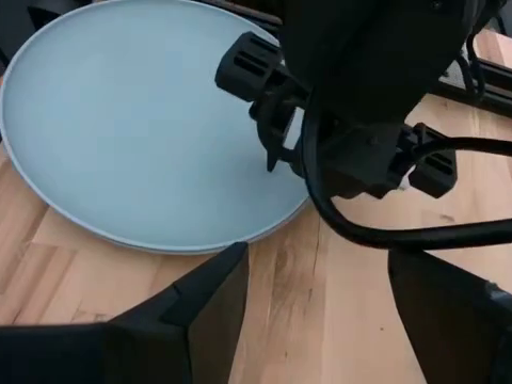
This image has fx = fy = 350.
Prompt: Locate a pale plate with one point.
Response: (126, 127)

